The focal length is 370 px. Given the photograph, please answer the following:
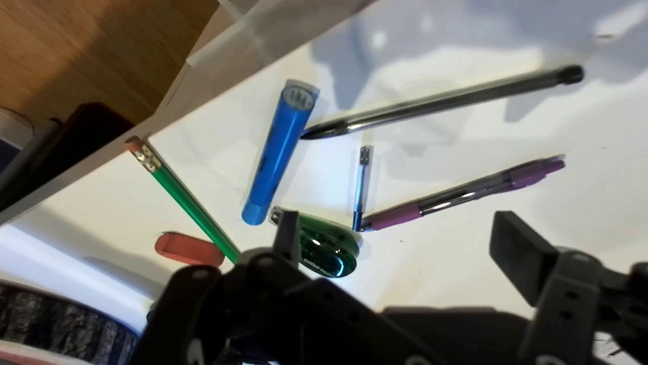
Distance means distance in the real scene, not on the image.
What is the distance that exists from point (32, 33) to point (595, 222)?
4.741 feet

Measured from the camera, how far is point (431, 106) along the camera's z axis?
0.187m

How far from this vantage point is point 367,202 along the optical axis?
261 millimetres

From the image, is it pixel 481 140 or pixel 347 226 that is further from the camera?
pixel 347 226

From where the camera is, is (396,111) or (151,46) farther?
(151,46)

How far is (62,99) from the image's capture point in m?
1.306

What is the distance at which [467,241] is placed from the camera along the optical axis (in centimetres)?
28.8

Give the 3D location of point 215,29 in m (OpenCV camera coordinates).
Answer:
(-0.113, -0.159, 0.381)

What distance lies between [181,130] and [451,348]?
19.7cm

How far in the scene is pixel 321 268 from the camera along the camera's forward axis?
30.8 centimetres

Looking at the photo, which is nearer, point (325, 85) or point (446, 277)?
point (325, 85)

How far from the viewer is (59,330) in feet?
1.538

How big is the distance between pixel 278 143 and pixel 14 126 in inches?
64.32

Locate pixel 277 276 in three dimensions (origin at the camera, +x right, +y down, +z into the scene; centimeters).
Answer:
(-1.4, 2.7, 10.8)

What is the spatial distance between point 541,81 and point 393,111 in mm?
68

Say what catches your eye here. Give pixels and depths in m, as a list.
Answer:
- purple pen (466, 195): 0.234 m
- red eraser (187, 249): 0.320 m
- blue marker (276, 156): 0.216 m
- dark pen (445, 101): 0.185 m
- green pencil (195, 208): 0.282 m

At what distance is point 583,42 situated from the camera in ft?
0.524

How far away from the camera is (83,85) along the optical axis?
1.253 meters
